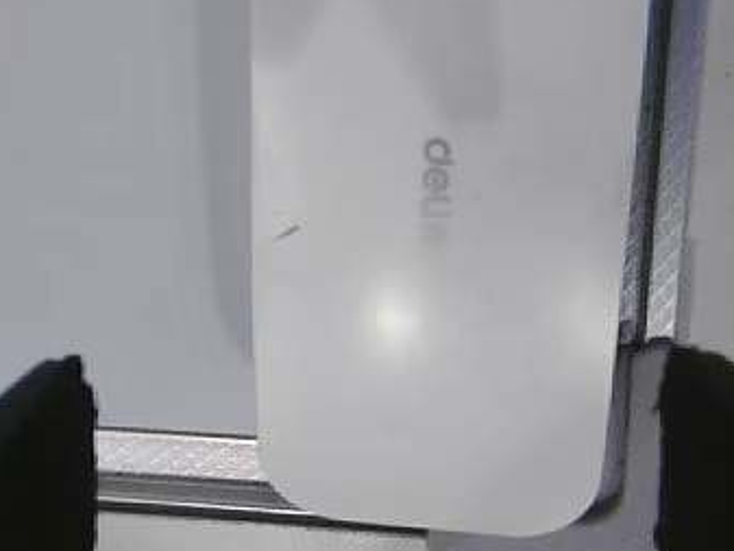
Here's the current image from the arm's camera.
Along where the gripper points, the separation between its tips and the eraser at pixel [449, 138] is 2.3 in.
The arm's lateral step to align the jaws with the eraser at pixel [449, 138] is 0.5 in to the right.
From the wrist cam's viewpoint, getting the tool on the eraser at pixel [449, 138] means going up.
